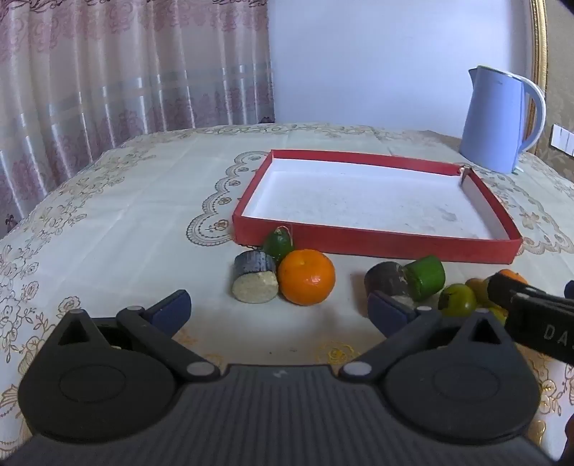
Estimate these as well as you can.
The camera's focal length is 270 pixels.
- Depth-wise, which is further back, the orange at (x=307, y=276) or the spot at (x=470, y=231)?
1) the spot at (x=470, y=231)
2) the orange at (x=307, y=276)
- 1
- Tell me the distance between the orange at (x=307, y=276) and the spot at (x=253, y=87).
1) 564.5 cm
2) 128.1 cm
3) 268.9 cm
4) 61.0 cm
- 2
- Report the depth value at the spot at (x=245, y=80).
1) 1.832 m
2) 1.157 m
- 2
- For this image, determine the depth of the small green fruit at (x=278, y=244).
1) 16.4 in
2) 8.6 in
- 2
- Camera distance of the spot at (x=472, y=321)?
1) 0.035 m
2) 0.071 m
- 2
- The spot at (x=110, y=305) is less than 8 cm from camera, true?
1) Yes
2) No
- 2
